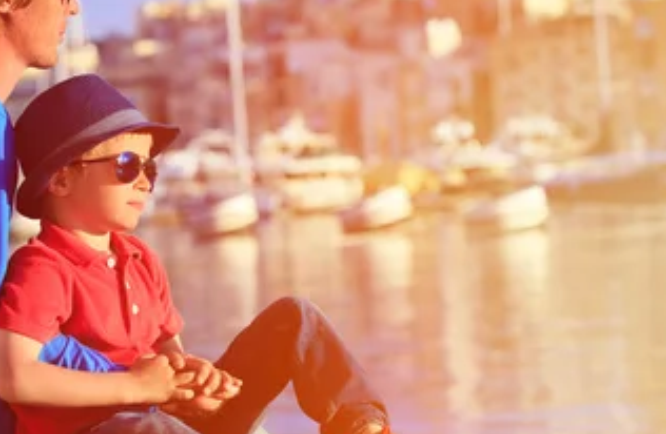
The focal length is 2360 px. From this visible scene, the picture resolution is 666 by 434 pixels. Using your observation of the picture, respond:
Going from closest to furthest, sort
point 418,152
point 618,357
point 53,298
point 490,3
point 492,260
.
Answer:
point 53,298
point 618,357
point 492,260
point 418,152
point 490,3

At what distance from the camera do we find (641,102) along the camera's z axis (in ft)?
133

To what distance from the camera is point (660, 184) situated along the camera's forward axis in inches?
1278

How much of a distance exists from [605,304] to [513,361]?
16.9 ft

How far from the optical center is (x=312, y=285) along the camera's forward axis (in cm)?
1953

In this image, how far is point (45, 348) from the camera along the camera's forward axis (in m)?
2.22

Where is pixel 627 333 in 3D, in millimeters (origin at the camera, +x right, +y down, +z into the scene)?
(1724, 686, 13834)

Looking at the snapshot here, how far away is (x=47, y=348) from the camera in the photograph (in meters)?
2.22

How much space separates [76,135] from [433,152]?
36250mm

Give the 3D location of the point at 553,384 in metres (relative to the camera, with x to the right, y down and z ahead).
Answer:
(0.96, 0.73, 10.28)

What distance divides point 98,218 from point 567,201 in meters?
30.7

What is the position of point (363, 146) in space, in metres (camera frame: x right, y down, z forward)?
(0.62, -1.43, 47.73)

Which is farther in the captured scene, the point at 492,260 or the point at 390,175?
the point at 390,175

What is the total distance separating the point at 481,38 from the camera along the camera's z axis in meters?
49.1

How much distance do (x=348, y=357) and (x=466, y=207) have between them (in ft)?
93.8

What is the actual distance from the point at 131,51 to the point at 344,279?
36.0 metres

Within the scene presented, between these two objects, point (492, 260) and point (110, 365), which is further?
point (492, 260)

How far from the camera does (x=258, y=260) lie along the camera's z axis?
2416cm

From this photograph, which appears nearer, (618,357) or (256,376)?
(256,376)

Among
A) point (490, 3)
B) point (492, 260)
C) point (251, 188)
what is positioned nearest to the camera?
point (492, 260)

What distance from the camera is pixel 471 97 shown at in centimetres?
4646

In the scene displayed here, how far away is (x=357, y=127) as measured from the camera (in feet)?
160

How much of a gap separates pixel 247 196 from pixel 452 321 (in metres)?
14.2
